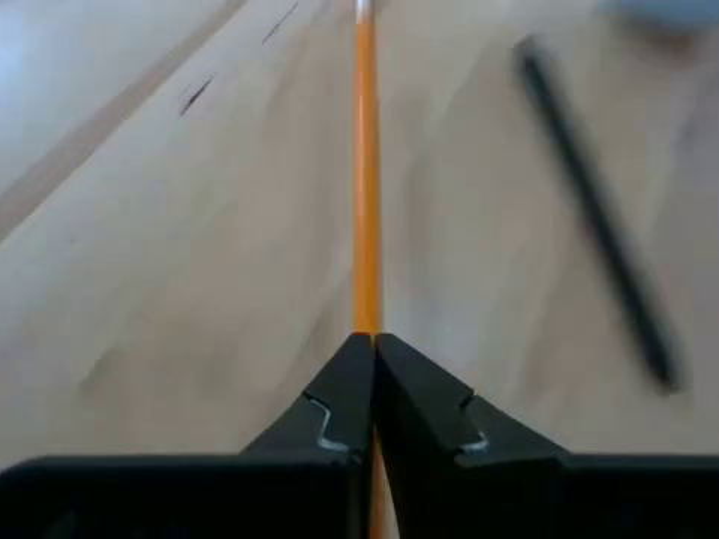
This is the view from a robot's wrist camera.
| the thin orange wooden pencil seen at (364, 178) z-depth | 16 cm. |
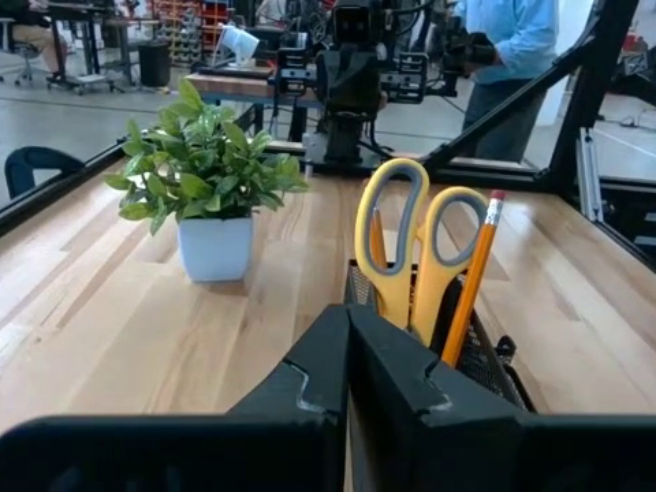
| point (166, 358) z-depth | 32 cm. |
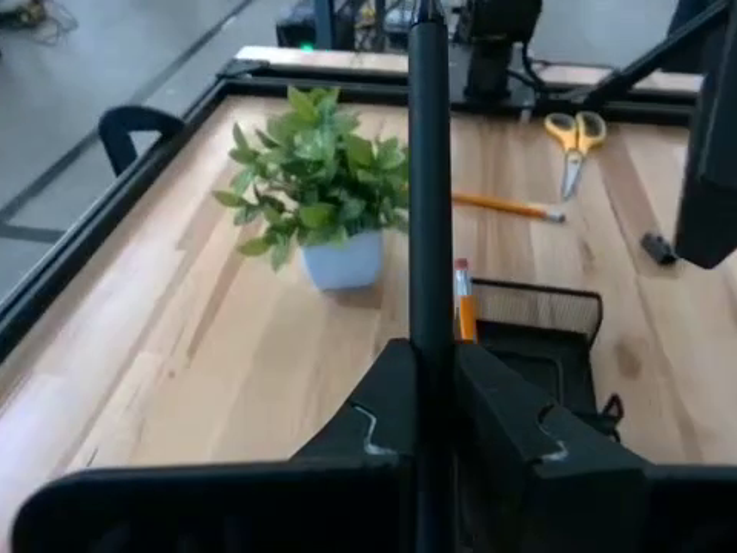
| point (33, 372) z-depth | 38 cm. |
